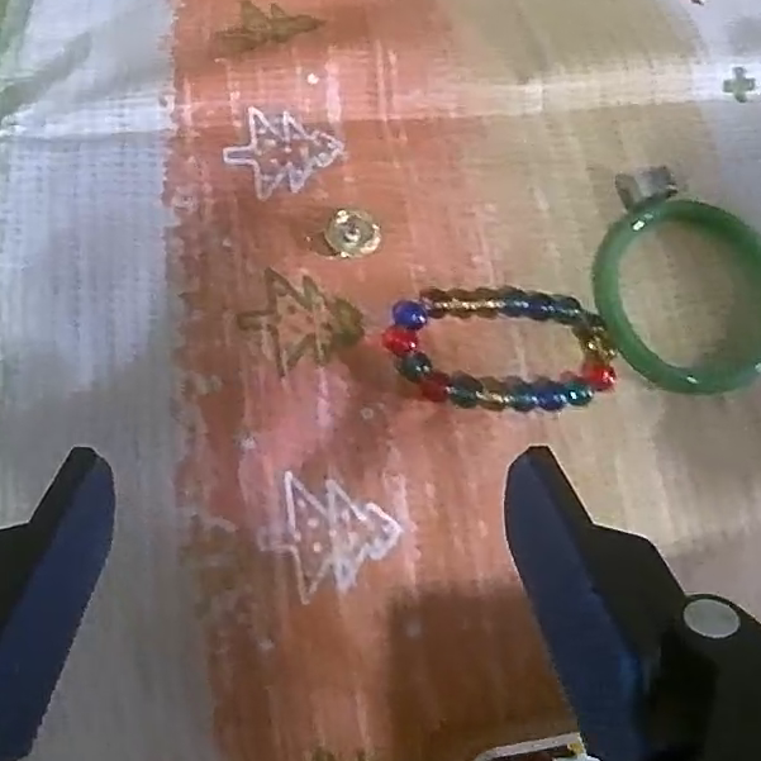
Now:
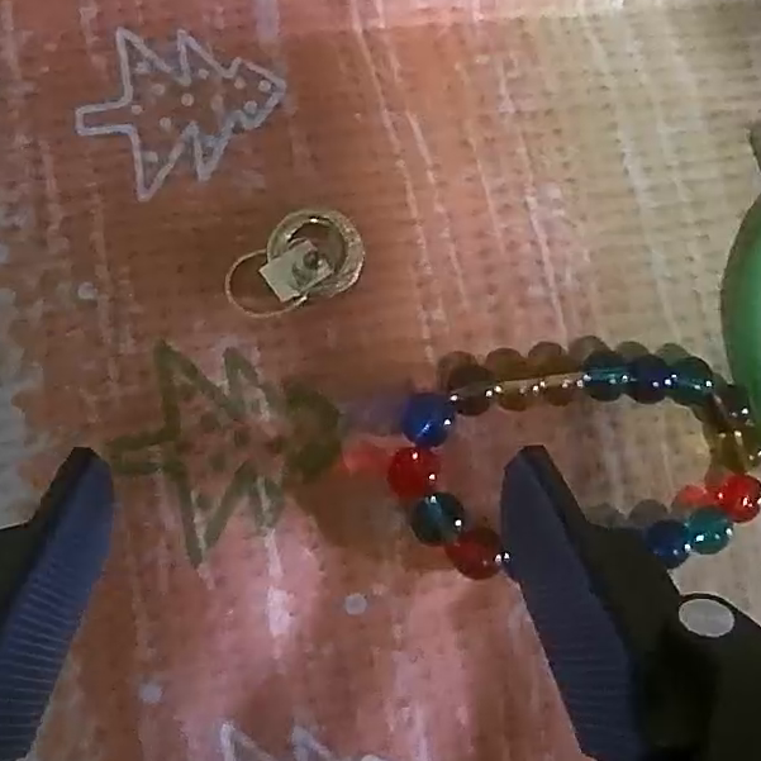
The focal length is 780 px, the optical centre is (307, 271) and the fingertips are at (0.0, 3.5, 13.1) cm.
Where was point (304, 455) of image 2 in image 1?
[343, 334]
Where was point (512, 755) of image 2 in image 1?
[458, 517]
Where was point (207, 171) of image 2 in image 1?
[296, 187]
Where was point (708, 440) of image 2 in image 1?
[582, 348]
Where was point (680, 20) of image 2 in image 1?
[576, 117]
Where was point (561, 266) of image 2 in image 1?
[493, 247]
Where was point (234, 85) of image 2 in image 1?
[314, 144]
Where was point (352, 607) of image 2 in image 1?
[366, 414]
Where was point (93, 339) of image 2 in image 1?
[229, 265]
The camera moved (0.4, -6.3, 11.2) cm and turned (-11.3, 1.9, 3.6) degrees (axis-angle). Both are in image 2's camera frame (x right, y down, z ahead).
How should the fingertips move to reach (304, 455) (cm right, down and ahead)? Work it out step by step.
Same point in image 1: (343, 334)
Lens distortion: small
With the camera's turn undone = (343, 334) rotated by (11.3, -1.9, -3.6) degrees = (316, 178)
Disparity in y = 178 − 455 = -277 px
Pixels from centre = 178 − 271 = -93 px
Depth = (focal length × move down − pixels from centre × move ahead) ÷ disparity = (780 × (-6.3) − (-93) × 11.2) ÷ (-277) = (-4914 − (-1041.6)) ÷ (-277) = -3872.4 ÷ (-277) = 14.0 cm
Right of the camera = (x − centre x) × depth ÷ focal length = (304 − 307) × 14.0 ÷ 780 = -0.1 cm
Down from the camera = (y − centre y) × depth ÷ focal length = (455 − 271) × 14.0 ÷ 780 = 3.3 cm
Offset = (right, down, depth) − fingertips = (-0.1, 3.3, 14.0) − (0.0, 3.5, 13.1) = (-0.1, -0.2, 0.9) cm
Between the fingers? maybe
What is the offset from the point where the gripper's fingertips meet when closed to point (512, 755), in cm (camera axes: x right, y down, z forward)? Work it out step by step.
Same point in image 1: (458, 517)
Lens distortion: too large to triangulate
Estimated depth ≈ 11.9 cm
Right of the camera ≈ 3.7 cm
Down from the camera ≈ 8.8 cm
Offset = (right, down, depth) − fingertips = (3.7, 8.8, 11.9) − (0.0, 3.5, 13.1) = (3.7, 5.3, -1.2) cm
Between the fingers? no
